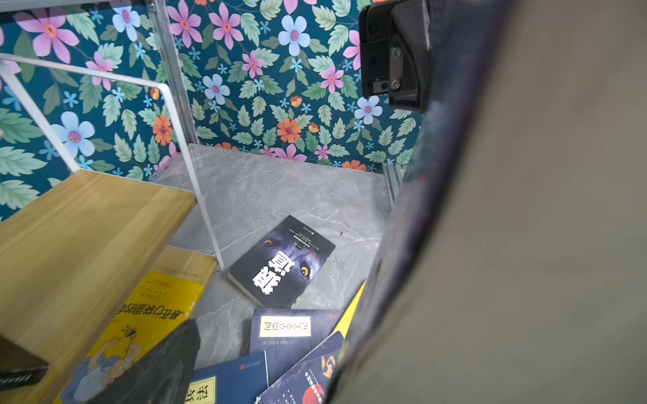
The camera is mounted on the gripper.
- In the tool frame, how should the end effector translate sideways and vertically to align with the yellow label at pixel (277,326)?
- Move 62 millimeters to the left and 276 millimeters down.
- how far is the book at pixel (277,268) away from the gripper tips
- The book at pixel (277,268) is 416 millimeters away.
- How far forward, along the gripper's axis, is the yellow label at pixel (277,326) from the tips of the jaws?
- Roughly 204 millimeters ahead of the tips.
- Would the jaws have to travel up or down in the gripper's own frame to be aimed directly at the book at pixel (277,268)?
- For pointing at the book at pixel (277,268), the required vertical shift in the gripper's own frame is down.
